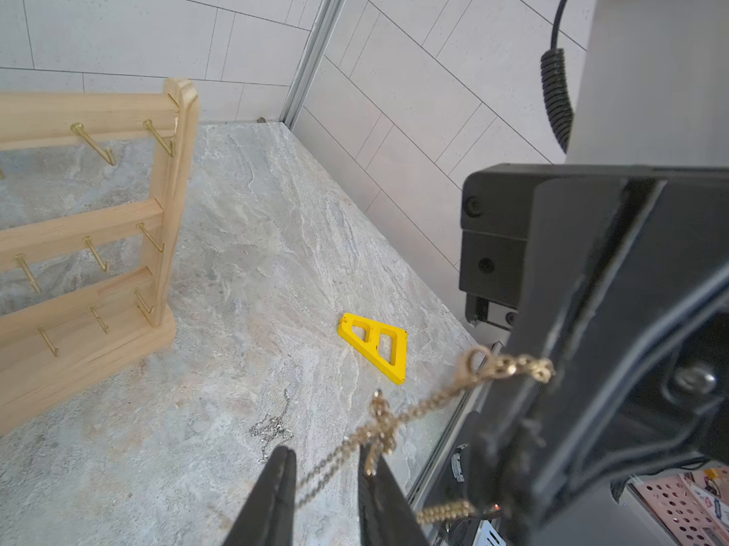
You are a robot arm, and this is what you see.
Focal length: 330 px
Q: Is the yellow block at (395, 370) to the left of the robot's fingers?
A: no
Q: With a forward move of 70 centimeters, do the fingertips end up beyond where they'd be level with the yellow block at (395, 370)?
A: yes
